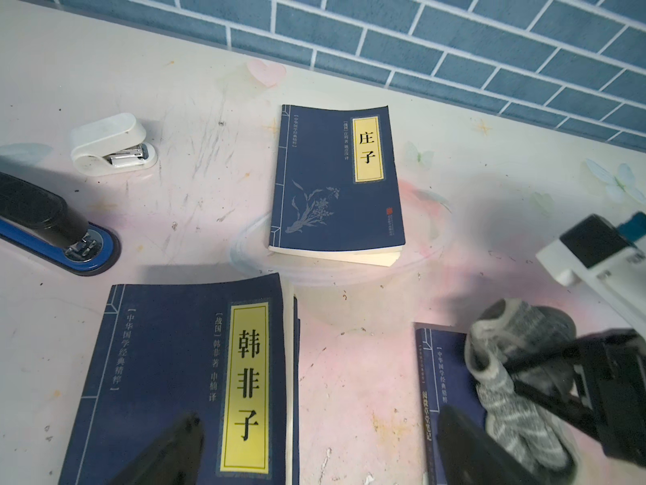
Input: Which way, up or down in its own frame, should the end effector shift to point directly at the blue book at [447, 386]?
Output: In the gripper's own frame, pointing straight at the blue book at [447, 386] requires the gripper to move down.
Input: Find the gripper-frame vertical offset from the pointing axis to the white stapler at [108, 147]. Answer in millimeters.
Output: The TCP, moving up or down in the end effector's frame to center on the white stapler at [108, 147], needs to go 62mm up.
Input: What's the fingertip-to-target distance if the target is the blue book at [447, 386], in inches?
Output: The blue book at [447, 386] lies roughly 8.0in from the fingertips.
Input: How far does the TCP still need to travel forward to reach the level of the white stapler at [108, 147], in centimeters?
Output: Counting only the direction the gripper points, the white stapler at [108, 147] is ahead of the jaw tips by 19.3cm.
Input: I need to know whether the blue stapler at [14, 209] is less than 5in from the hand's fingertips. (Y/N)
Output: N.
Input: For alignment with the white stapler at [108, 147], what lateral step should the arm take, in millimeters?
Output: In the left-right direction, the white stapler at [108, 147] is displaced from the claw by 185mm to the left.
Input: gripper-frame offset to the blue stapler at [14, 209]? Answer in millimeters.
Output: In the end effector's own frame, reaching the blue stapler at [14, 209] takes a move of 200mm to the left, 35mm up and 110mm forward.
